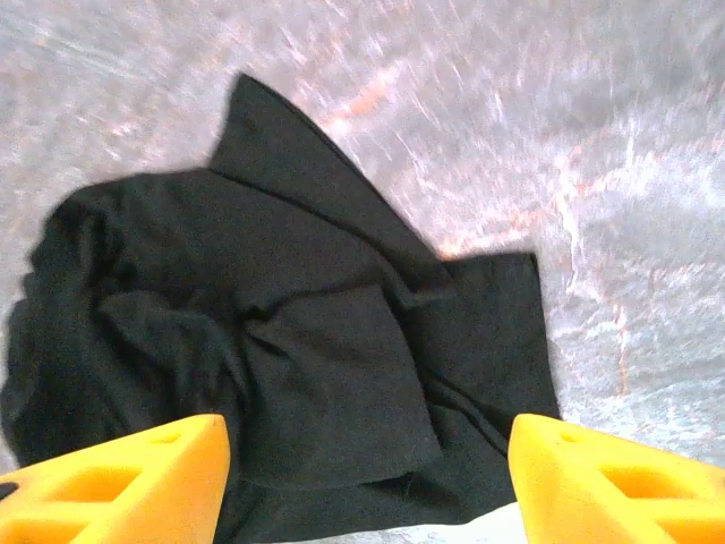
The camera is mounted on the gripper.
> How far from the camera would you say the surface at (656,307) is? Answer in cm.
Approximately 18.9 cm
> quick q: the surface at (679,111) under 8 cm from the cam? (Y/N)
N
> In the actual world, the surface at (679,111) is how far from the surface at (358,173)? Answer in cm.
Approximately 15.1 cm
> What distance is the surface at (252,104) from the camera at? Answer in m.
Approximately 0.281 m
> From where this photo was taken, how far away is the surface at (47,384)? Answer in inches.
Approximately 10.7 in
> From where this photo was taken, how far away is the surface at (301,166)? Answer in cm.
Approximately 26.6 cm
